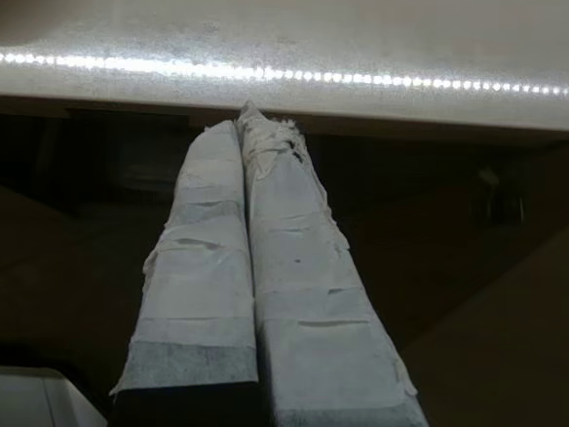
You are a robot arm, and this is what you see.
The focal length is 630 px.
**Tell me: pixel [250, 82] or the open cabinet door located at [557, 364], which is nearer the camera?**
Pixel [250, 82].

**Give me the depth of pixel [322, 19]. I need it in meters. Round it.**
0.27 m.

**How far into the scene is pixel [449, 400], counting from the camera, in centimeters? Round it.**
54 cm.

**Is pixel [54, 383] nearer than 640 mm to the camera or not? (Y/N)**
N.

